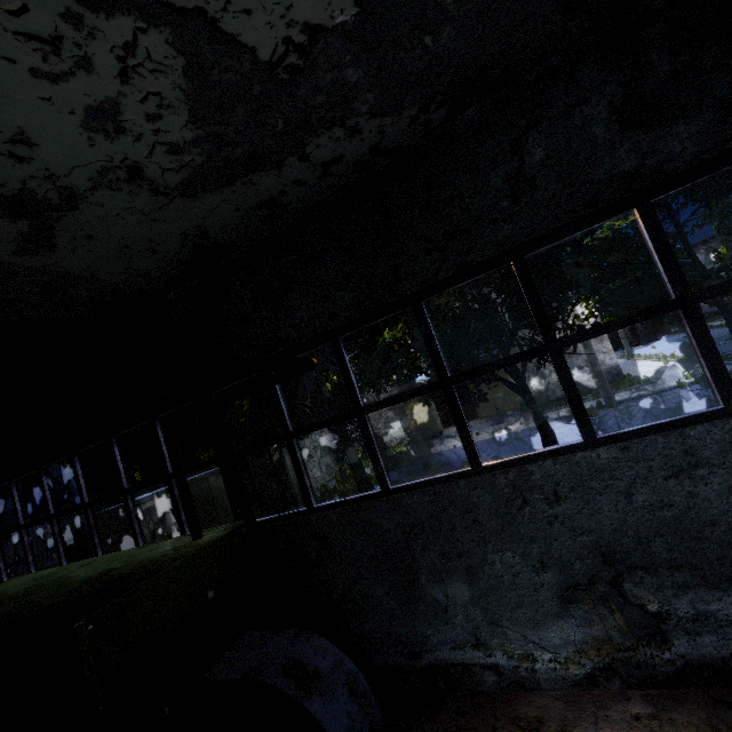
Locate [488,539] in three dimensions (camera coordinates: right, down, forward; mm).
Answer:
(1531, 2158, 4559)

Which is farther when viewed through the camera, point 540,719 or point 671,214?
point 671,214

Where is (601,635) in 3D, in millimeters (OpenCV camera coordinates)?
(2649, 3036, 4125)

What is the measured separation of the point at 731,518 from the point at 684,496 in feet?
1.35

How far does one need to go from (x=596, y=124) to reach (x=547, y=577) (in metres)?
5.15

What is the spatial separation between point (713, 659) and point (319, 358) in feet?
28.7

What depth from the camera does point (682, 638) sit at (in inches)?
151

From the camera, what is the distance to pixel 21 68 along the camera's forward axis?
2570 mm

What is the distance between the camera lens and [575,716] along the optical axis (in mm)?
3955

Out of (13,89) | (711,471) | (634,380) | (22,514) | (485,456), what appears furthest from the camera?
(634,380)

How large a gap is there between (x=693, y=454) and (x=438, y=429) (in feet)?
78.1

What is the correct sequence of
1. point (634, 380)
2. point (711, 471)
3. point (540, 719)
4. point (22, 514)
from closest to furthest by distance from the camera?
point (711, 471)
point (540, 719)
point (22, 514)
point (634, 380)

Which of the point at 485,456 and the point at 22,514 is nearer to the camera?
the point at 22,514

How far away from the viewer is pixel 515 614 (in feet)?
14.6

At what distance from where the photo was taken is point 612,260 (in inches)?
340

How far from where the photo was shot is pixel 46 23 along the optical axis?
2.38 metres

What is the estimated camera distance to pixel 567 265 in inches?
364

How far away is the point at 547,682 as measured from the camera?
4352mm

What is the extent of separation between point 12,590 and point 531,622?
24.4 ft

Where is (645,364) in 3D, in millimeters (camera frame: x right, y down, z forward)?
(21656, -133, 28344)

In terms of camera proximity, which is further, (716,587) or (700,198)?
(700,198)

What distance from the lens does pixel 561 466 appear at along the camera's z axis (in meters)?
4.23

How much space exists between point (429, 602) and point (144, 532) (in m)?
12.6
